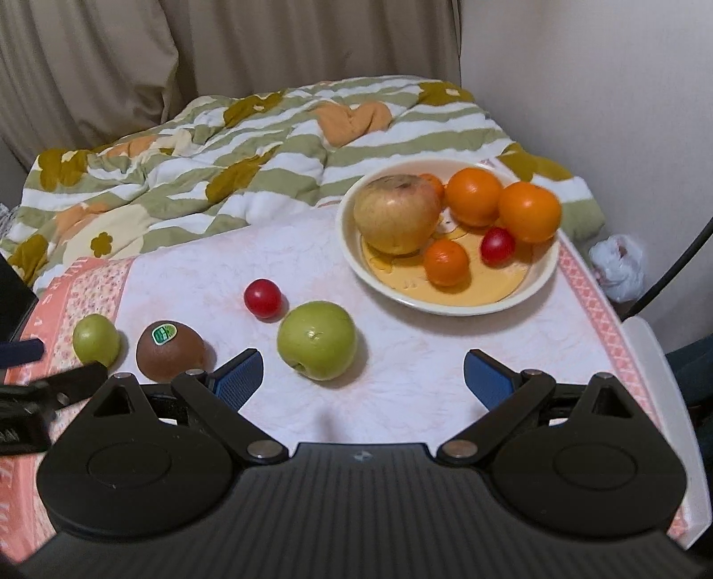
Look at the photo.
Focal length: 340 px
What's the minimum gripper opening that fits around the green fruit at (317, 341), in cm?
~5.4 centimeters

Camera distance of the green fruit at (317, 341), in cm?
~20.5 centimeters

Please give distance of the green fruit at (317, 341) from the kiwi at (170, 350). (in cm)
~11.6 centimeters

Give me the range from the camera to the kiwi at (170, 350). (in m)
~0.214 meters

